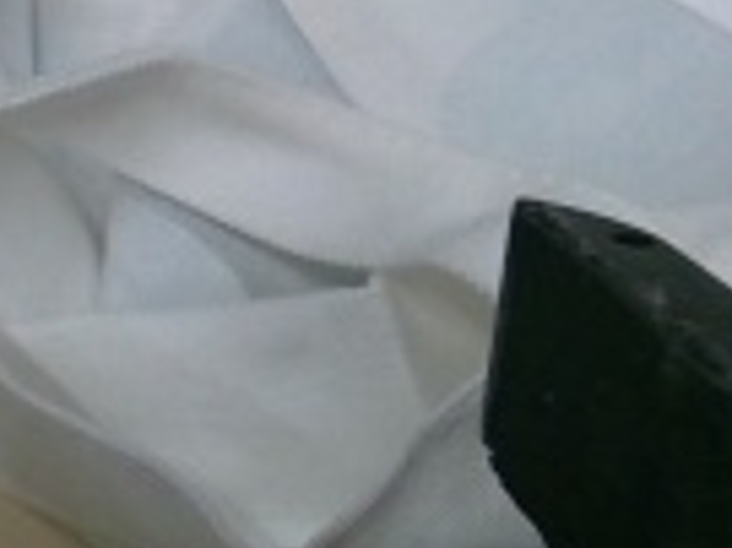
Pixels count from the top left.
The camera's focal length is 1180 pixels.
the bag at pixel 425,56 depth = 23.0 cm
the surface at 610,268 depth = 9.1 cm
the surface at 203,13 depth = 19.6 cm
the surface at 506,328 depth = 10.2 cm
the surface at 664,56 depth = 23.6 cm
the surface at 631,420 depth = 8.8 cm
